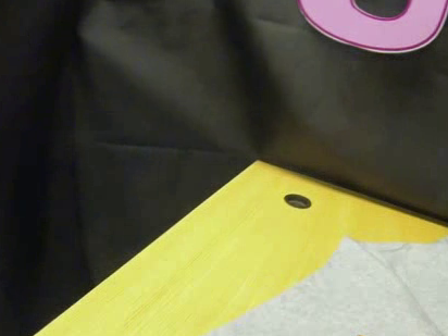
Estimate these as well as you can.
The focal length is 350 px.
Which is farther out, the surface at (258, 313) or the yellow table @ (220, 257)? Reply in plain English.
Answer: The yellow table @ (220, 257), I'd say.
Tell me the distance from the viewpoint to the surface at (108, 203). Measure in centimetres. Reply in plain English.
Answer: Depth: 80.1 cm.
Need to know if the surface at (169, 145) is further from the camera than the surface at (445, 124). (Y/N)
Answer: Y.
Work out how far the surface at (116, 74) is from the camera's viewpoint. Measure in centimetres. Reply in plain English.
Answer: Roughly 68.2 cm from the viewpoint.
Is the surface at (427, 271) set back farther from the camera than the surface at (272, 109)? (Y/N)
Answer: N.
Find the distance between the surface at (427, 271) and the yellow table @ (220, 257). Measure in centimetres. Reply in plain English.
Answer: About 34.3 cm apart.
